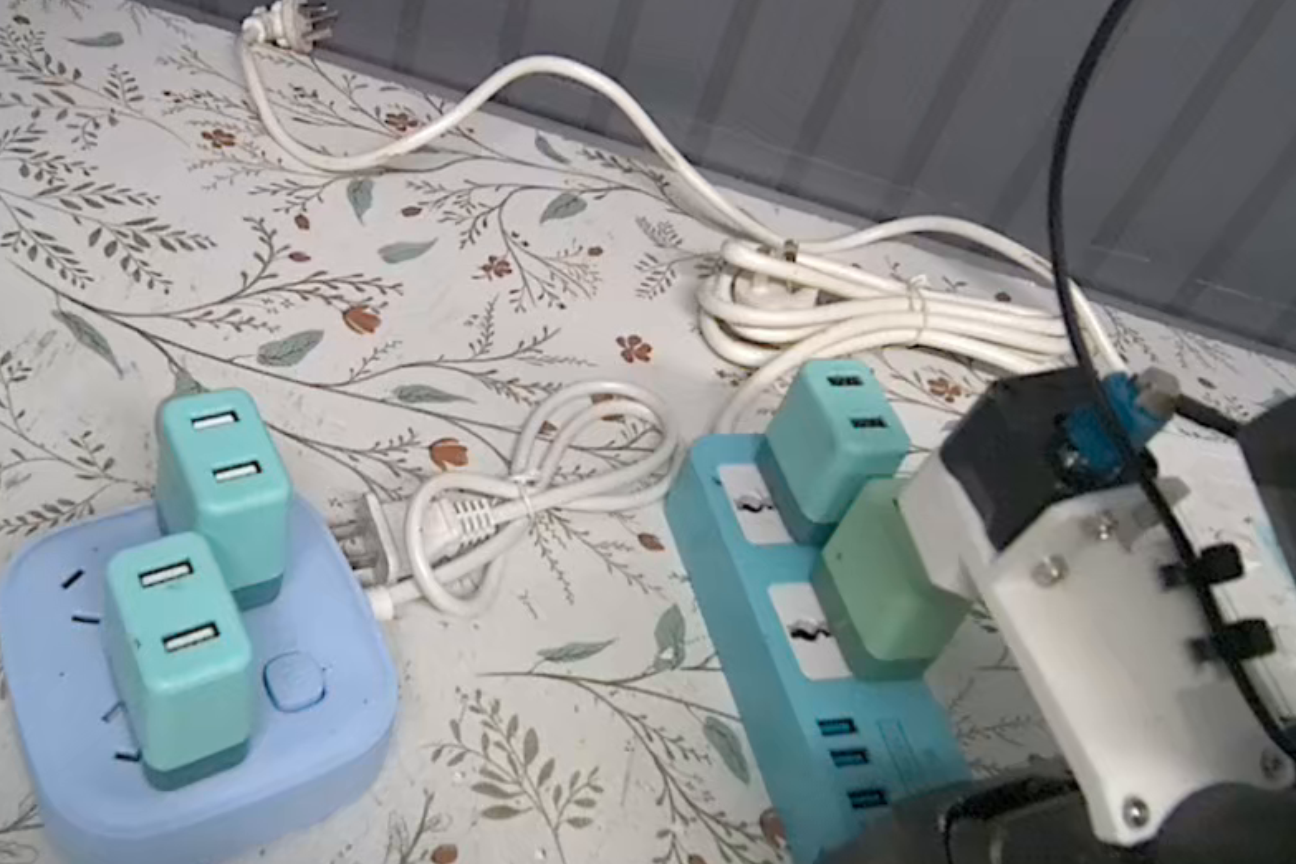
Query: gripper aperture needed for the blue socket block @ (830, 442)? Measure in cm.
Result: 4.6 cm
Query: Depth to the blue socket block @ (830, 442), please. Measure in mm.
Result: 348 mm
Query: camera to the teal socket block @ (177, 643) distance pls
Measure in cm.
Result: 25.4 cm
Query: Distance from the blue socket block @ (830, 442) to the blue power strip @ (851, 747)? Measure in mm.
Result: 86 mm
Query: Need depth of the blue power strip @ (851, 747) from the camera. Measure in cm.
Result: 32.6 cm
